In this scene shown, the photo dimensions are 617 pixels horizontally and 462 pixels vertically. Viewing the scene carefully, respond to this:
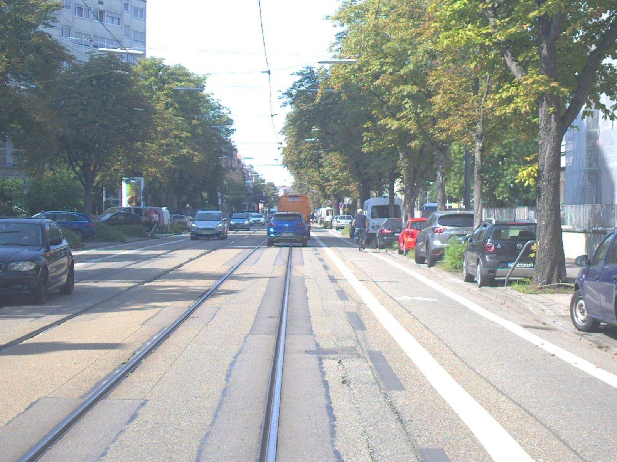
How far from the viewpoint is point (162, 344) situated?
15661mm

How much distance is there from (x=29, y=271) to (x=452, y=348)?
8452 millimetres

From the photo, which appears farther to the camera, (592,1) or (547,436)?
(592,1)

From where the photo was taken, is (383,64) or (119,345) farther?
(383,64)

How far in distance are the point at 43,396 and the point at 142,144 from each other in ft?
228

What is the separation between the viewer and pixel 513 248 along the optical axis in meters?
28.4

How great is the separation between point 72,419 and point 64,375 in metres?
2.73

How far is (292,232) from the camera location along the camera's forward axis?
57169 millimetres

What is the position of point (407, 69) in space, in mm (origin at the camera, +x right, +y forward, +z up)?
(3271, 43938, 5356)

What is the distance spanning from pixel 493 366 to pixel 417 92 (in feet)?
95.7

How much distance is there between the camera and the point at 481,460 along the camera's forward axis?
8444 mm

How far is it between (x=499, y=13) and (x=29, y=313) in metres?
11.4

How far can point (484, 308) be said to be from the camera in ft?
76.2

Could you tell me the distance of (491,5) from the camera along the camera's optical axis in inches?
1054

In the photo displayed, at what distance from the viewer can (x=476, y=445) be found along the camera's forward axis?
8826 millimetres

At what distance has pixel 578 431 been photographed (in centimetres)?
984

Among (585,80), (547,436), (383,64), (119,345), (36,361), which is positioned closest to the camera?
(547,436)

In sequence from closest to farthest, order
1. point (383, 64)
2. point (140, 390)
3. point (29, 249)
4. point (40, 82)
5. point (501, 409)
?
1. point (501, 409)
2. point (140, 390)
3. point (29, 249)
4. point (383, 64)
5. point (40, 82)

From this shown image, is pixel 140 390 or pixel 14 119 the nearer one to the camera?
pixel 140 390

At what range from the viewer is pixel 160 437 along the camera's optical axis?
362 inches

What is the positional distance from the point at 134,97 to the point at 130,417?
67707 millimetres

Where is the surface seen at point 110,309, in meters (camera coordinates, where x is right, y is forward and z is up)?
(-3.15, 20.99, -1.24)

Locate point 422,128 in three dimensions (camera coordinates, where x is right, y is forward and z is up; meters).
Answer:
(3.88, 44.83, 3.48)
